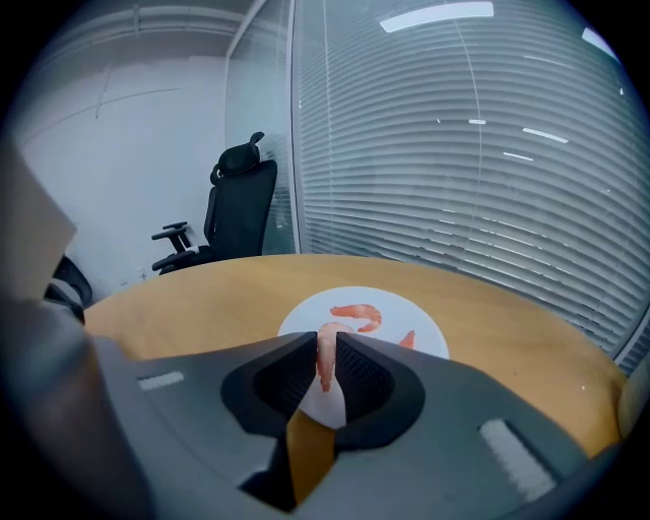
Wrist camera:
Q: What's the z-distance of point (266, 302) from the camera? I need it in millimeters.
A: about 189 mm
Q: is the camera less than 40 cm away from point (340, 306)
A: yes
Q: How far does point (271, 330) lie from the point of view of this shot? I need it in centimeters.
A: about 14.7 cm
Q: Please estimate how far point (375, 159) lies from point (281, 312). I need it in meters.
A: about 0.373 m
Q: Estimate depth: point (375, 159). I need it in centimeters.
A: about 32.2 cm
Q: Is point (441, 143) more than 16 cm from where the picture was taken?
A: yes
